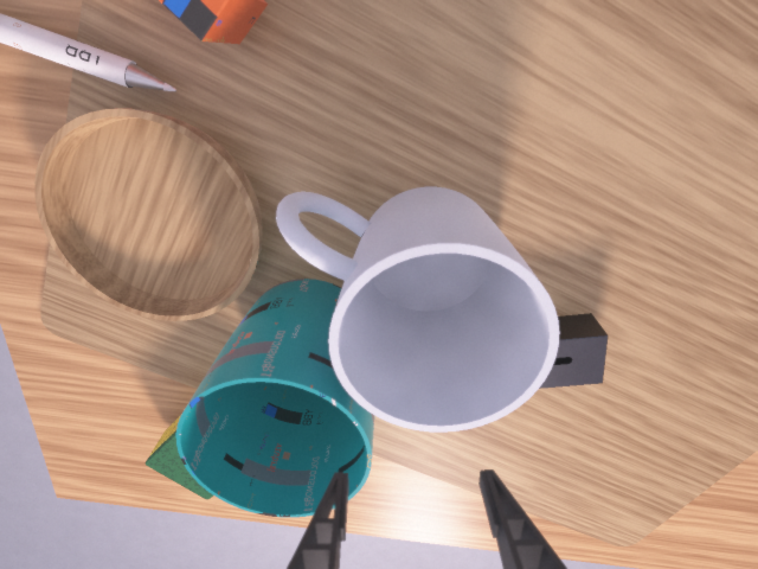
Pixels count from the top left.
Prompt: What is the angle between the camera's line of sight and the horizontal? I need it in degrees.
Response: 62

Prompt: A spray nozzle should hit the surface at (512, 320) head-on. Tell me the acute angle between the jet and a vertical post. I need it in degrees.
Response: 87

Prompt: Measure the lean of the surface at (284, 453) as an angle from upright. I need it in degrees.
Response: 1

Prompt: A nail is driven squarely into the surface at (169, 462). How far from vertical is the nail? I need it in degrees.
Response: 0

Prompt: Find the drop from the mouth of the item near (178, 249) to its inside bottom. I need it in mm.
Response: 17

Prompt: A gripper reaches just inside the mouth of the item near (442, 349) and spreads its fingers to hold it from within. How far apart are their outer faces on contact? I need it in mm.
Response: 88

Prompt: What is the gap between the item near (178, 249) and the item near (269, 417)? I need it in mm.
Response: 11

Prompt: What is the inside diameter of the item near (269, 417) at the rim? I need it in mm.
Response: 92

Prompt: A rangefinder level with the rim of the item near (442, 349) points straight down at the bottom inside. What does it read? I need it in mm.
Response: 96

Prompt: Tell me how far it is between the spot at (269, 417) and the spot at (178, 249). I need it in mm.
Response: 124

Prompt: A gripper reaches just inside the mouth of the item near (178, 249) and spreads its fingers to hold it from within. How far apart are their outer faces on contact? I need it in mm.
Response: 120

